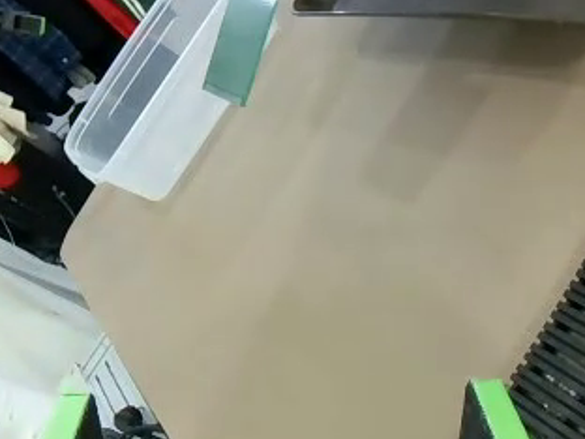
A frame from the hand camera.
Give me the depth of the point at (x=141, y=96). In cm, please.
The point at (x=141, y=96) sits about 97.6 centimeters away.
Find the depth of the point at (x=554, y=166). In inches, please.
I'd estimate 19.3 inches.
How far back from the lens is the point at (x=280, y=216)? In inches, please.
It's about 27.3 inches away.
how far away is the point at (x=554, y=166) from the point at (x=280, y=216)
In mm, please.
It comes to 296 millimeters.
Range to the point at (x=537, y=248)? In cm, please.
About 46.9 centimeters.
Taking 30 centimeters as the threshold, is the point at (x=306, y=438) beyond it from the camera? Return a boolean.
True
